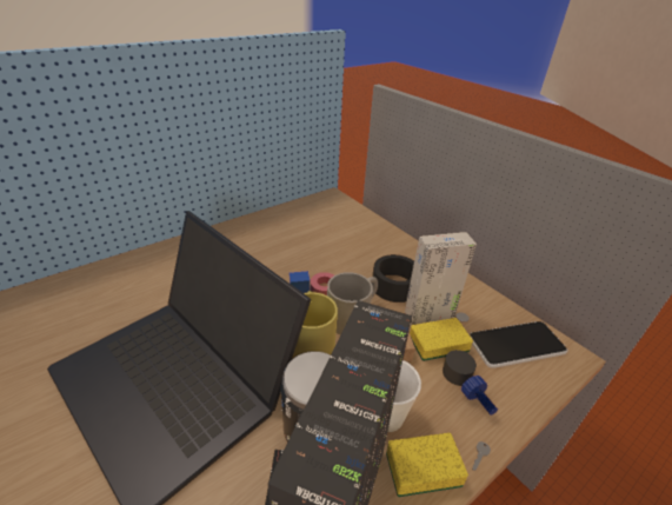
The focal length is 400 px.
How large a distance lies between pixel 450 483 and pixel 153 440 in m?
0.396

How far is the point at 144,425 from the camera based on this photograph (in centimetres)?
56.3

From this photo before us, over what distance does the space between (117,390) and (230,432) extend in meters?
0.194

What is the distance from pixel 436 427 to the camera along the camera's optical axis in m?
0.595

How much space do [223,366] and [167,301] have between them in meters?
0.214

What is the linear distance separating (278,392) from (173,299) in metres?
0.295

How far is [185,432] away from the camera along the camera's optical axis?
0.557 m

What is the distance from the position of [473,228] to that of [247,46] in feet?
2.220

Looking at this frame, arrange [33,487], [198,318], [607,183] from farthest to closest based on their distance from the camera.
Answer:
[607,183]
[198,318]
[33,487]

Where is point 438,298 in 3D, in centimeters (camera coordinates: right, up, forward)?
(18.4, -8.3, 72.9)

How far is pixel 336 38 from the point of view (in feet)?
3.143

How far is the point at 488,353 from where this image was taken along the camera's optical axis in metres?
0.701

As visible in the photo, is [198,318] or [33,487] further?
[198,318]

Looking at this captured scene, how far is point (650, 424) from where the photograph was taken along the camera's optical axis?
1.356m

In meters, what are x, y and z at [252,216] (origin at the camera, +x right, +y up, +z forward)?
(-0.220, 0.096, 1.050)

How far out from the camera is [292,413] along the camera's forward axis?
1.649ft

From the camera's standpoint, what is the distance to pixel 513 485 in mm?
1177

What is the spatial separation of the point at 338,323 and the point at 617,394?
4.215ft

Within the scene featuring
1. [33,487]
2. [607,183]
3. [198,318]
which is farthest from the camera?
[607,183]

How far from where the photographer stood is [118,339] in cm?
68.3

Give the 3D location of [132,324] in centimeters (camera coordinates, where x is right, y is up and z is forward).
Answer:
(-36.4, -12.8, 71.3)

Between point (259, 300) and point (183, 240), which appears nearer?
point (259, 300)
